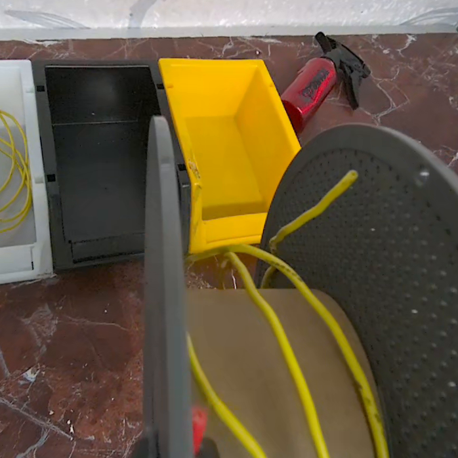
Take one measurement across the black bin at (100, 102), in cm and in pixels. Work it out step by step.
Physical size ≈ 18.3 cm
Opposite edges: (99, 61), (119, 260)
Size in pixels = √((119 - 99)² + (260 - 61)²) = 200 px
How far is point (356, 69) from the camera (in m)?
0.61
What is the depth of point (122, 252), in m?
0.39
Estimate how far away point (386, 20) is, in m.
0.73
